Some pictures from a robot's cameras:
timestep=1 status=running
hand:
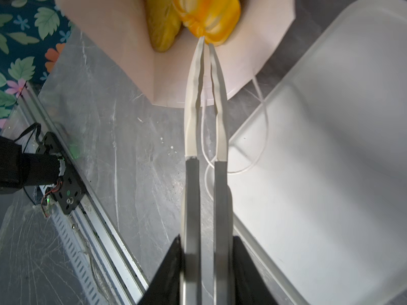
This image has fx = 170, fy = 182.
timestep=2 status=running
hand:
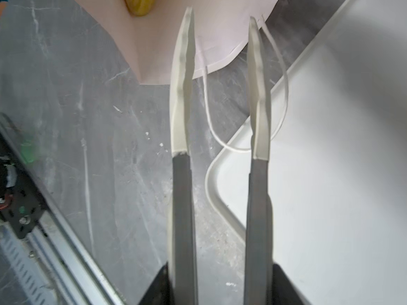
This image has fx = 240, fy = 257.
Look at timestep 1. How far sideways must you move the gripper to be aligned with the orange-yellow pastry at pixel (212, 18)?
right by 1.0 cm
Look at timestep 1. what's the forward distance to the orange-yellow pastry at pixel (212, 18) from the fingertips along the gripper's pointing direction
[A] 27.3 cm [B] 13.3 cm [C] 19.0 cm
C
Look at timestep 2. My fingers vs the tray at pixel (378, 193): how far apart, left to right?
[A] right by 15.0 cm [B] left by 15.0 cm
A
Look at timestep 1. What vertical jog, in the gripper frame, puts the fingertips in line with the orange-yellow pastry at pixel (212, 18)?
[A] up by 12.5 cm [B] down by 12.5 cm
A
